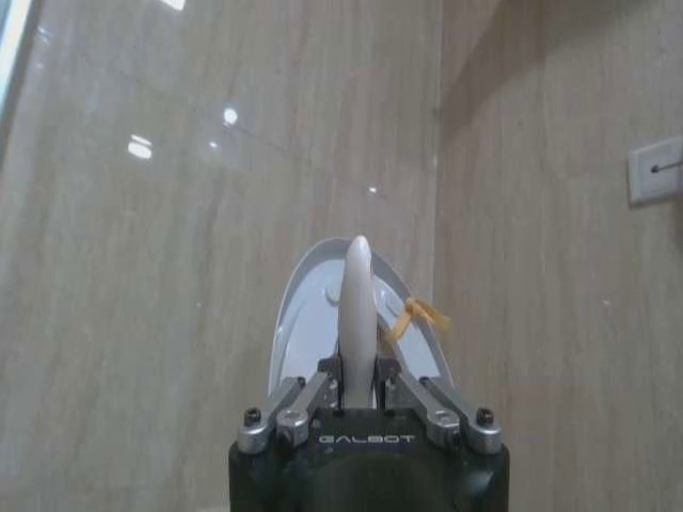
Input: Which is at less depth: the lid located at <310, 314> or the spot at pixel <356, 139>? Answer in a sentence.
Output: The closer one is the lid located at <310, 314>.
Input: Which is at less depth: the spot at pixel <28, 232> or the spot at pixel <596, 48>? Answer in a sentence.
Output: The closer one is the spot at pixel <28, 232>.
Input: Which is at less depth: the spot at pixel <465, 226> or the spot at pixel <37, 452>? Answer in a sentence.
Output: The closer one is the spot at pixel <37, 452>.
